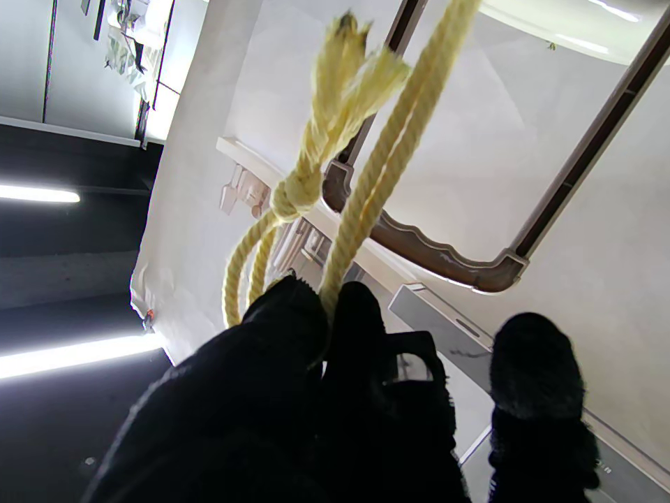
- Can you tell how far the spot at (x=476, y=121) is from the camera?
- ~47.9 cm
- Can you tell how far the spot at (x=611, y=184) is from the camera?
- ~37.8 cm
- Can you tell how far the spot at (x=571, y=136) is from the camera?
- ~40.4 cm
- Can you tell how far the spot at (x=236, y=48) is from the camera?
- ~68.0 cm
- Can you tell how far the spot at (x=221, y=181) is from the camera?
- ~70.9 cm
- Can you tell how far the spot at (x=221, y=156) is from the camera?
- ~70.7 cm
